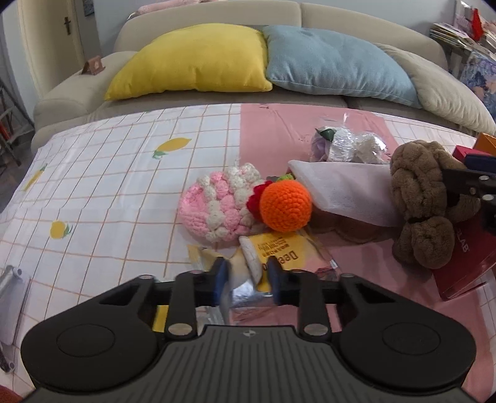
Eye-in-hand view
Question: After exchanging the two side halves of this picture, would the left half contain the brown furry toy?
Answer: yes

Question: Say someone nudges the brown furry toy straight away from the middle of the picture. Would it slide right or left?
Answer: right

